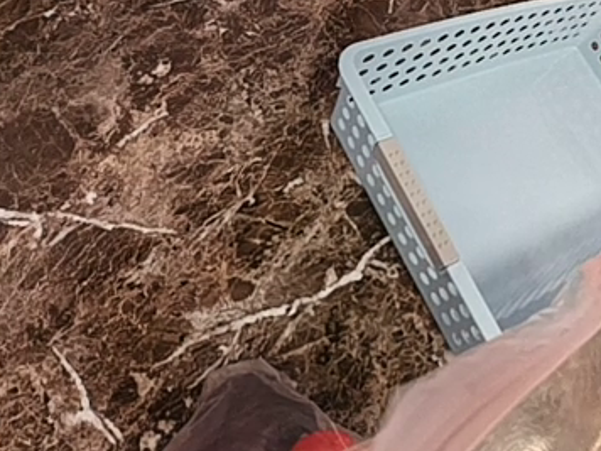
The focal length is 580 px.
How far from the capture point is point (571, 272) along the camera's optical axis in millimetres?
407

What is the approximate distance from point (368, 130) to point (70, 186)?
0.651 ft

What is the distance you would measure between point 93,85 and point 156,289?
0.158 m

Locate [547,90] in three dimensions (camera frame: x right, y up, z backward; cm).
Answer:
(21.1, 12.0, -46.0)

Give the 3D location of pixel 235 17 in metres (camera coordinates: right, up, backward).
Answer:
(-0.053, 0.162, -0.433)

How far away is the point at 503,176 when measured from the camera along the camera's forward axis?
1.386ft

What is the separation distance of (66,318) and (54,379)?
38 mm

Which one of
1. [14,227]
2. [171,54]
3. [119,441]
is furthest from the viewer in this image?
[171,54]

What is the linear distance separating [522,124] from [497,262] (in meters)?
0.125

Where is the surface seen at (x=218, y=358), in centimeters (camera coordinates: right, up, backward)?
(-5.1, -8.1, -34.8)

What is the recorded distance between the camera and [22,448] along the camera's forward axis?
309 mm

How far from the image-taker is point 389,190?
348 mm

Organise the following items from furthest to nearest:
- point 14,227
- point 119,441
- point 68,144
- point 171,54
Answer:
1. point 171,54
2. point 68,144
3. point 14,227
4. point 119,441

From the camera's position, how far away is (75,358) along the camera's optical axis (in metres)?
0.333

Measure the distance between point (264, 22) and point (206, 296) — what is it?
218 millimetres

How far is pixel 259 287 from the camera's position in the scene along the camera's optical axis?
0.367 m

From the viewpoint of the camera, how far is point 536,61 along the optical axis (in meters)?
0.468

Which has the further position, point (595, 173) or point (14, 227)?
point (595, 173)

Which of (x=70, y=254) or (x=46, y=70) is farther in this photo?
(x=46, y=70)

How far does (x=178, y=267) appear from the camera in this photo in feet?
1.189

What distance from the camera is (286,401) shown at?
0.340m

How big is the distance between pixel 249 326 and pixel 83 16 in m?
0.270

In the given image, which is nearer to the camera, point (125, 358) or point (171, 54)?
point (125, 358)
